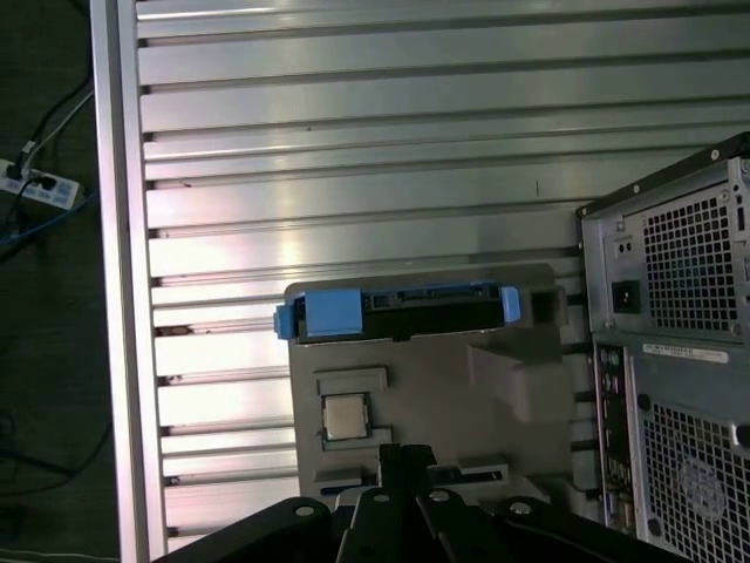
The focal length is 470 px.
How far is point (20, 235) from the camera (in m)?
1.171
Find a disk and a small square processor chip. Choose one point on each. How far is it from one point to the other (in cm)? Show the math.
Disk: pixel (399, 312), depth ≈ 22.3 cm
Small square processor chip: pixel (342, 415), depth ≈ 35.8 cm
Difference across the image ≈ 9.4 cm
Depth difference = 35.8 − 22.3 = 13.5 cm
Distance = √(difference across the image² + depth difference²) = √(9.4² + 13.5²) = 16.5 cm
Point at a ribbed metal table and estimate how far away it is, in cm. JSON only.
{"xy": [353, 141], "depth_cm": 38.6}
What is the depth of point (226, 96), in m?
0.385
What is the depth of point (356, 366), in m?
0.367
